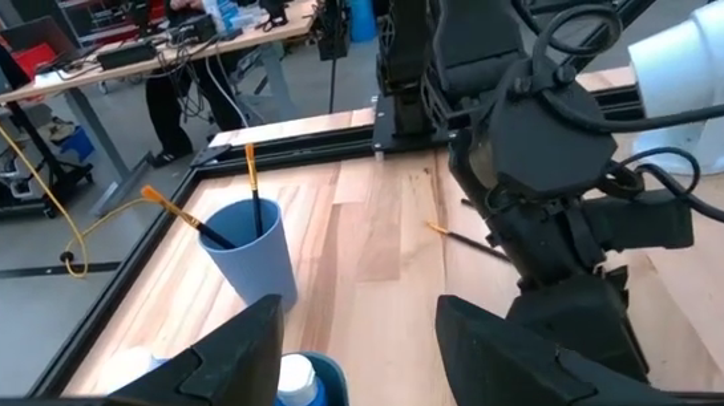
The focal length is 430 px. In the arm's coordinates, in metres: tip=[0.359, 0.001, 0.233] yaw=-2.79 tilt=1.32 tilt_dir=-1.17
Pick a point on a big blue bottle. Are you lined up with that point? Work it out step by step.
Big blue bottle: at (300, 405)
Going straight down, the gripper lands: below the picture
Error right in the picture ≈ -0.059 m
Error up in the picture ≈ 0.084 m
Picture right, in the arm's axes = (cos(yaw), sin(yaw)) = (cos(-2.79), sin(-2.79)) = (-0.939, -0.344)
Picture up, in the arm's axes = (-sin(yaw), cos(yaw)) = (0.344, -0.939)
Move = error right × picture right + error up × picture up = -0.059 × (-0.939, -0.344) + 0.084 × (0.344, -0.939) = (0.084, -0.059) m
New position = tip + move = (0.359, 0.001) + (0.084, -0.059) = (0.443, -0.058) m
Length of the move = √(0.084² + (-0.059)²) = 0.103 m
Lined up (within 0.02 m)? 0.103 ≥ 0.02, so no
